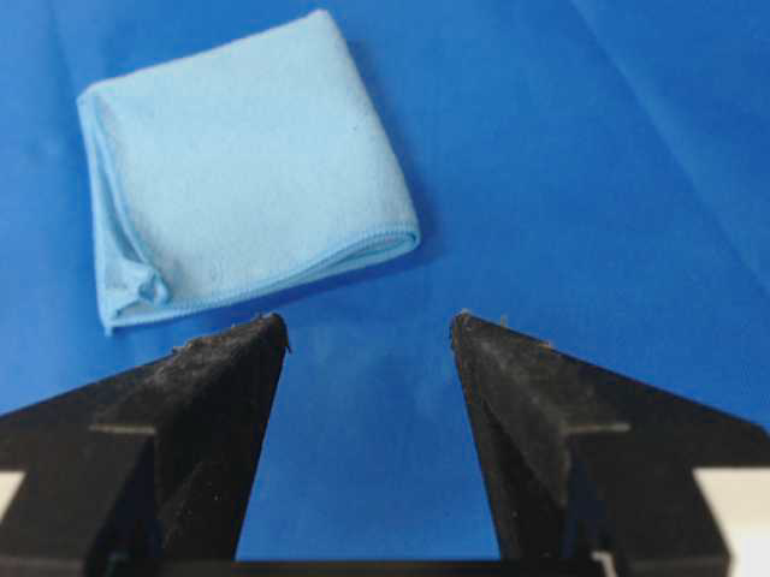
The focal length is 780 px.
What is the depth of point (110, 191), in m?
0.371
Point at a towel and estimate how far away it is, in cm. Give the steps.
Location: (241, 170)
Endpoints: (92, 208), (381, 127)
Size in the image = √((381 − 92)² + (208 − 127)²) = 300 px
Real size ≈ 14.1 cm
Distance = focal length × real size ÷ size in the image = 780 × 14.1 ÷ 300 = 36.7 cm
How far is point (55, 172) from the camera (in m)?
0.392
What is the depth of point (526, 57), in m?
0.404
